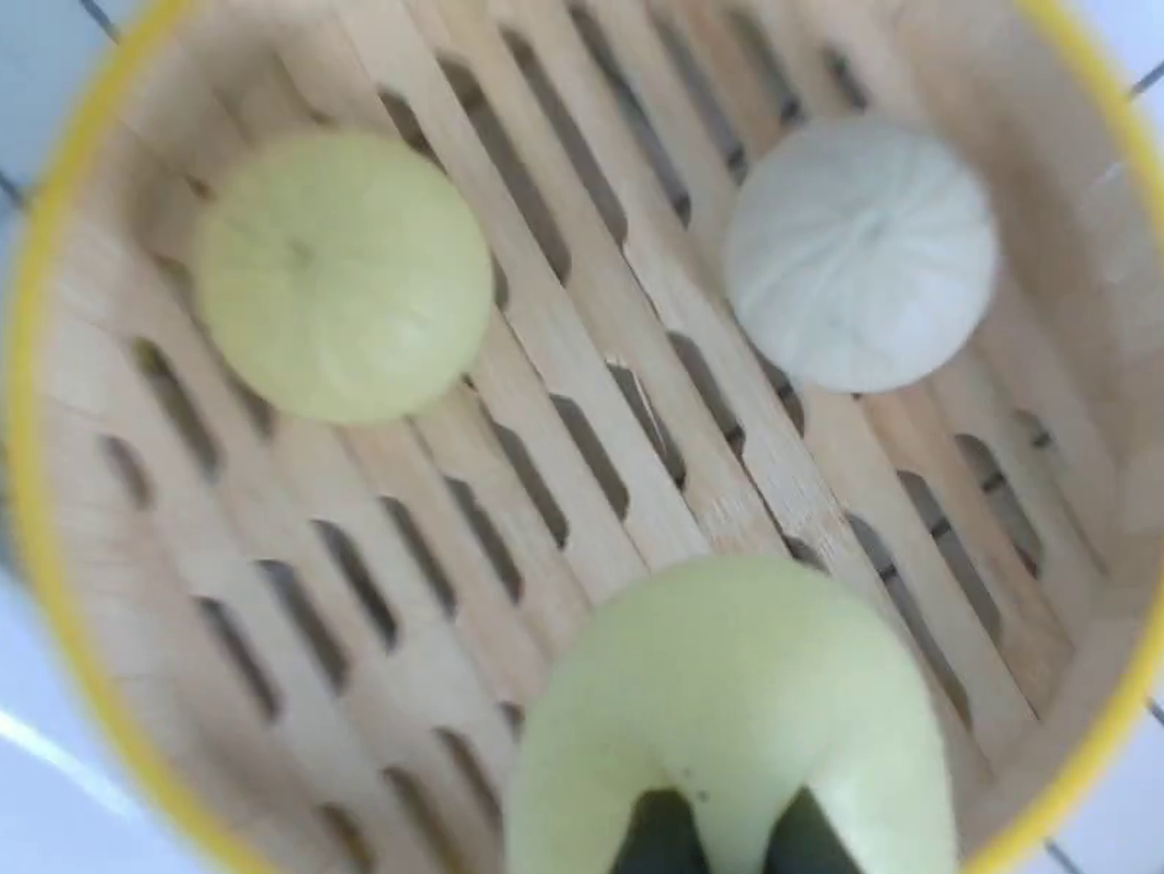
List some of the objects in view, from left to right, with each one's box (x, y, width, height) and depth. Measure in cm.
1. yellow-green round object: [193, 132, 300, 292], 25.3 cm
2. white round object: [724, 115, 275, 277], 25.5 cm

